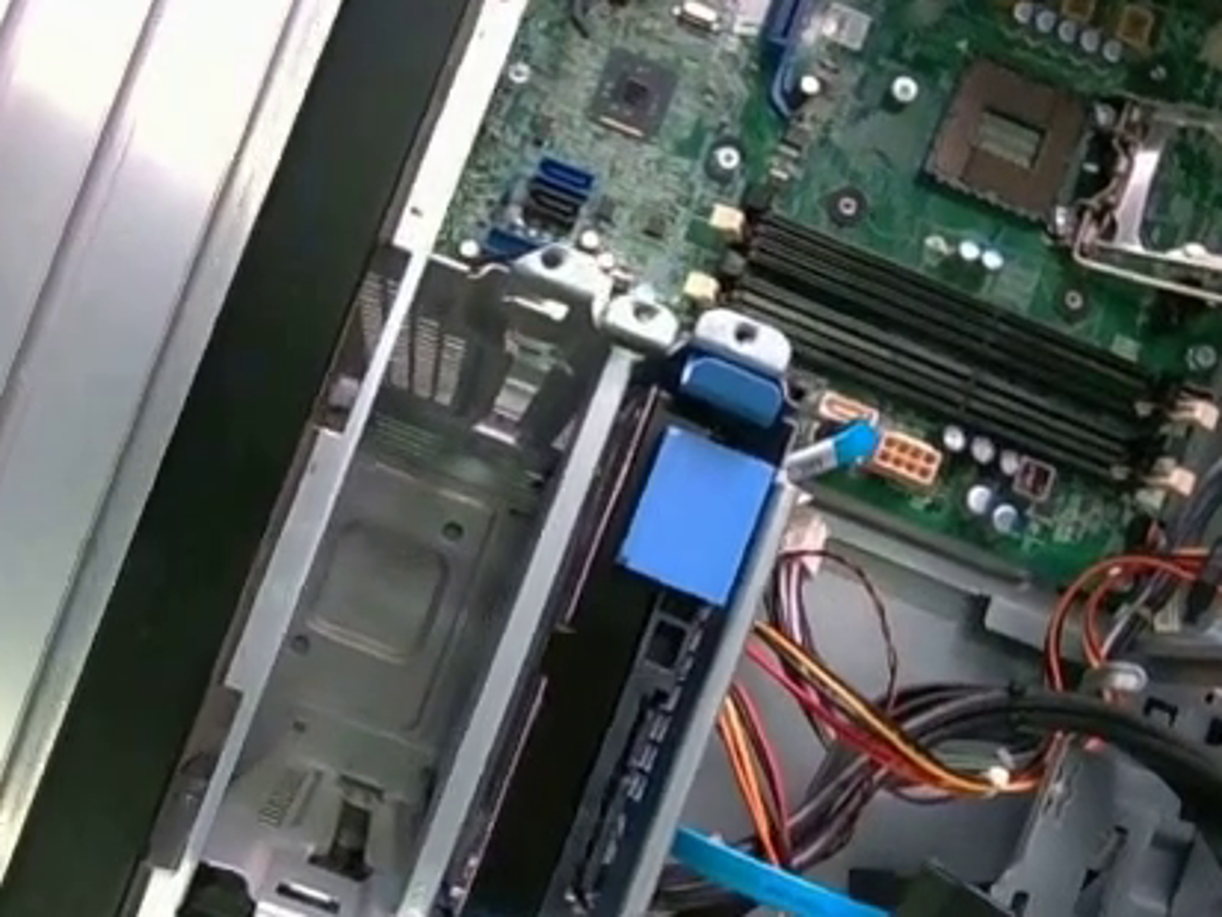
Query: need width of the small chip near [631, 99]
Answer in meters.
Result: 0.022 m.
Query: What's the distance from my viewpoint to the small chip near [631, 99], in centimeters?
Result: 34.2 cm.
